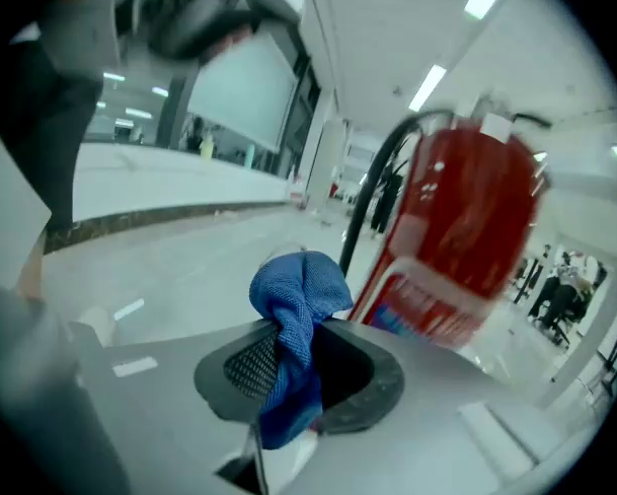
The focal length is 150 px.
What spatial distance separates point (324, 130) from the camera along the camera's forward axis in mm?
2520

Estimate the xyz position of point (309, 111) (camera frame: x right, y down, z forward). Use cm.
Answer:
(3.3, -253.7, 229.9)

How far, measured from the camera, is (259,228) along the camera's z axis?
1.036 metres

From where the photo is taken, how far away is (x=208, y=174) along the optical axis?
2.821 ft

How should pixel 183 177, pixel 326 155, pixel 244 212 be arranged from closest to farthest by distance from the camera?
pixel 183 177 → pixel 244 212 → pixel 326 155

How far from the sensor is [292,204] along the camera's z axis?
2.306 m

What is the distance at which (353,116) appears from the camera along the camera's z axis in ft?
10.784

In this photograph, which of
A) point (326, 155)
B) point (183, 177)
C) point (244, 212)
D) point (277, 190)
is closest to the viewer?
point (183, 177)

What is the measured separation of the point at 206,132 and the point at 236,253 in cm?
119.7

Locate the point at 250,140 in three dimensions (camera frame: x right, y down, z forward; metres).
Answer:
(-0.674, -1.262, 1.524)

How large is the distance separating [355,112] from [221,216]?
423.6 centimetres

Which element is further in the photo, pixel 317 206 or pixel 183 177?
pixel 317 206

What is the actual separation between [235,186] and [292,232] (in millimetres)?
631

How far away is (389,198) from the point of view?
1.635m

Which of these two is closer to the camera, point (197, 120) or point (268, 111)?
point (197, 120)

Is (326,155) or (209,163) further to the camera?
(326,155)

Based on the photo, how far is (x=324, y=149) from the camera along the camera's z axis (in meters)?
2.630

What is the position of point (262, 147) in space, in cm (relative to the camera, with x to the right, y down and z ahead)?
(-60.1, -133.1, 178.2)

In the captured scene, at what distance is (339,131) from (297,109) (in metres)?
0.888

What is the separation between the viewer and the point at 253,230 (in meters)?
0.970

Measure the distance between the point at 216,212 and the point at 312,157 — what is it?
2.359 metres

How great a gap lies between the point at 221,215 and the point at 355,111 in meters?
4.185

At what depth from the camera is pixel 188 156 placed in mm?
677
